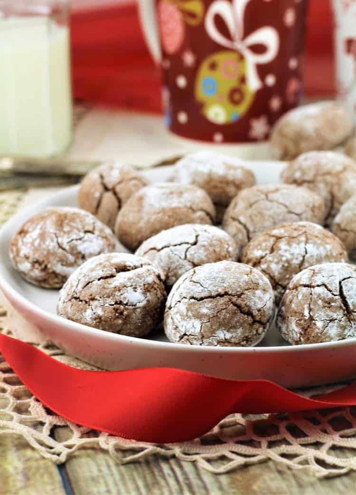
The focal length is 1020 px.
viewer distance to the chocolate crinkle cookie near [220, 306]: 38.6 centimeters
measured depth of the surface at [157, 328]: 41.9 centimeters
d(the chocolate crinkle cookie near [220, 306], the surface at [125, 364]): 4.3 centimeters
direct distance the surface at [324, 291]–the surface at [142, 389]: 8.1 centimeters
the surface at [324, 291] observed depth: 39.3 centimeters
distance camera to the surface at [125, 364]: 39.0 centimeters
the surface at [142, 389] range from camera: 36.7 centimeters
